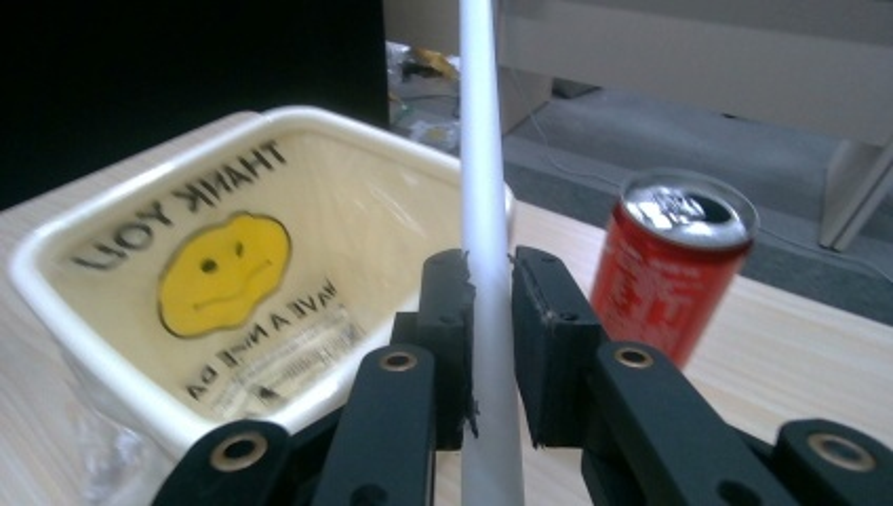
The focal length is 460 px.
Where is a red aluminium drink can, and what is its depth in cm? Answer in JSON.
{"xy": [672, 266], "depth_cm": 18.1}
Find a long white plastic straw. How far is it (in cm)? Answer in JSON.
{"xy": [481, 171], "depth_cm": 11.6}
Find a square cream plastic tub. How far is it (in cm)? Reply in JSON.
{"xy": [129, 317], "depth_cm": 21.9}
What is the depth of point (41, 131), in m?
0.84
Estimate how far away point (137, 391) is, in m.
0.13
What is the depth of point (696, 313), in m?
0.20
